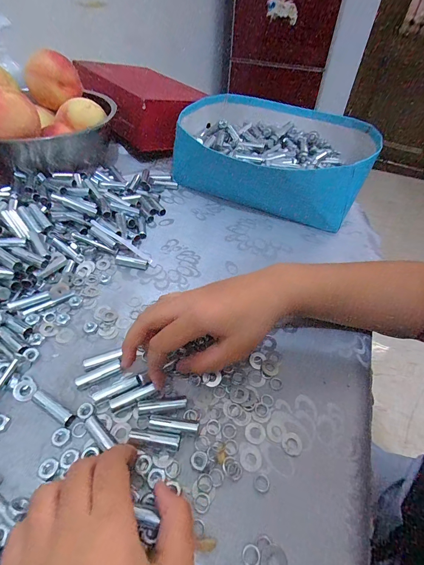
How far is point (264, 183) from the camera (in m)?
0.46
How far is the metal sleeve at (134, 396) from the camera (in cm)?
25.2
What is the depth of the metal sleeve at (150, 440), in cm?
23.1
